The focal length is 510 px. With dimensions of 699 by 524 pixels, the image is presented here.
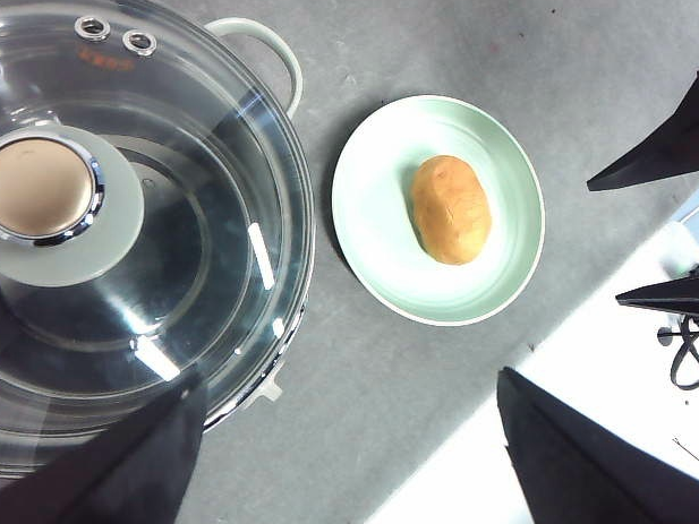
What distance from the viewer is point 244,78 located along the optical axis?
286mm

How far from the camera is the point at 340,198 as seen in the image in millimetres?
433

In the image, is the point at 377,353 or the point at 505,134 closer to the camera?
the point at 377,353

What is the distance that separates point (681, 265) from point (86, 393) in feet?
1.848

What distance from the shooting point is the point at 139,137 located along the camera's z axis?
1.136ft

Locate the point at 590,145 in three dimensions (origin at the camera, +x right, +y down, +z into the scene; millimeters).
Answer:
(251, -121, 532)

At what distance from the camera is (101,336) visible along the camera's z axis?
1.136ft

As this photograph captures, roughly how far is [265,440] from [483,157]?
31.8 centimetres

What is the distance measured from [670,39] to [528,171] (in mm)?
289

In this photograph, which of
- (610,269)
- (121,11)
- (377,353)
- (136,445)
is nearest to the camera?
(136,445)

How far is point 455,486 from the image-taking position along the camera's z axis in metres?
0.438

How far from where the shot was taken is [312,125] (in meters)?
0.448

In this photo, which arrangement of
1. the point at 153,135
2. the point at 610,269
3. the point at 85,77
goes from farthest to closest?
1. the point at 610,269
2. the point at 153,135
3. the point at 85,77

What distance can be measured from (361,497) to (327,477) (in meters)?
0.033

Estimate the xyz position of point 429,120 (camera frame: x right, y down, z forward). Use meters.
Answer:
(0.074, -0.130, 0.472)

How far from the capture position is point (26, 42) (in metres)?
0.268

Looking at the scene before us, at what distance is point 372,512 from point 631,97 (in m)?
0.498

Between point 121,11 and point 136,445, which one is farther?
point 121,11

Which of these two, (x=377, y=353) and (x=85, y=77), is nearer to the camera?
(x=85, y=77)

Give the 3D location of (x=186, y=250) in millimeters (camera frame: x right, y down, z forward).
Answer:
(-114, -8, 364)

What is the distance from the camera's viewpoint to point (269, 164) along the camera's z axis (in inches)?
11.83

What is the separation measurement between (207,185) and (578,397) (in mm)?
383

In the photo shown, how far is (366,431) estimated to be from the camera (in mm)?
423
